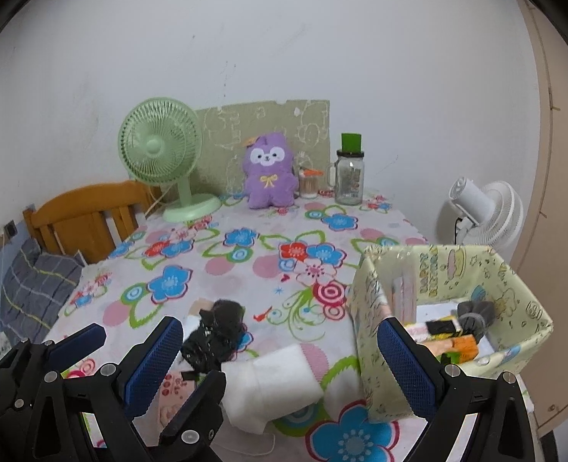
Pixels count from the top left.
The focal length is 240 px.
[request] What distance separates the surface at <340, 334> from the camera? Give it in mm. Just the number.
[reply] 254
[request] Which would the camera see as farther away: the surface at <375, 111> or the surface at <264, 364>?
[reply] surface at <375, 111>
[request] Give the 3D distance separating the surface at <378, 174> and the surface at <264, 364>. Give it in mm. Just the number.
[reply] 680
